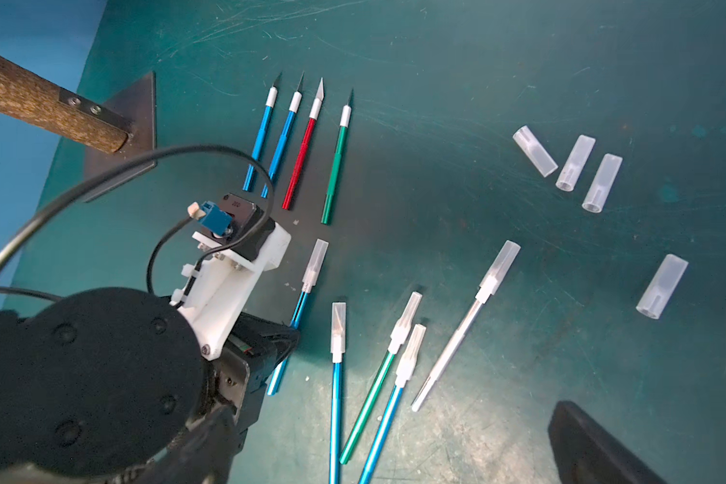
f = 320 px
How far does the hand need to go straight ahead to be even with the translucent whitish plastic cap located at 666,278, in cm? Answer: Around 12.4 centimetres to go.
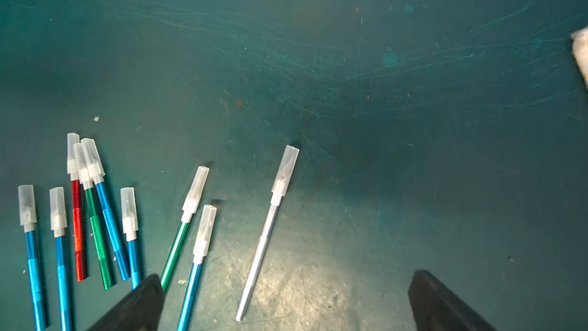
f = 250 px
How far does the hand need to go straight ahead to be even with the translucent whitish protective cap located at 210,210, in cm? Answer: Around 11.9 centimetres to go.
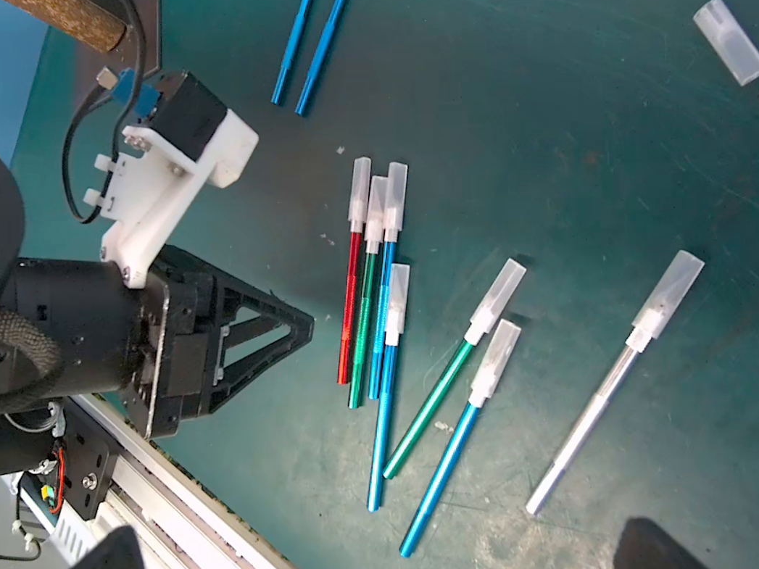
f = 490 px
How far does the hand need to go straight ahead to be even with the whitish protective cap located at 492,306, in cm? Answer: Around 17.9 centimetres to go.
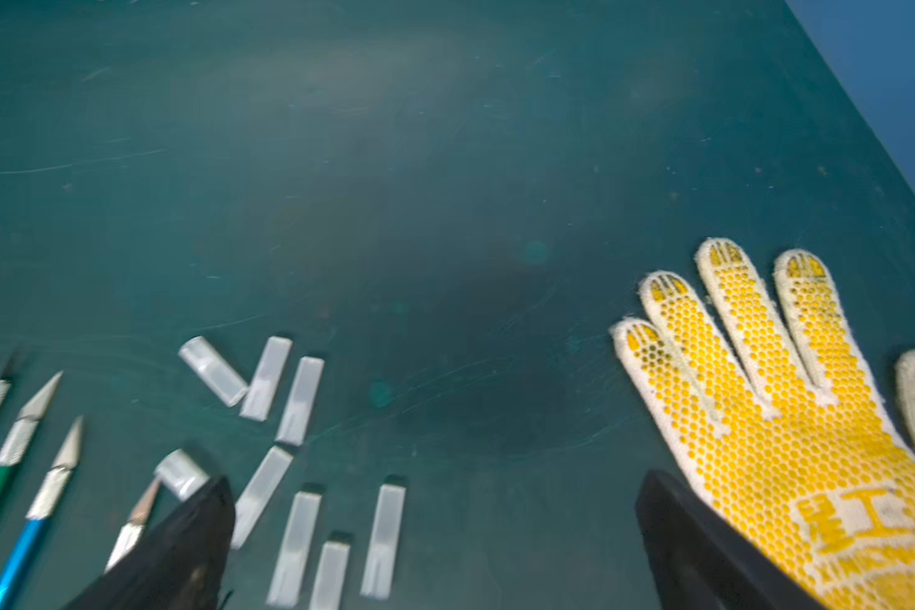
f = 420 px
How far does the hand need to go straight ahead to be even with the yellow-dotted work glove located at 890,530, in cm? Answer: Around 5.7 centimetres to go.
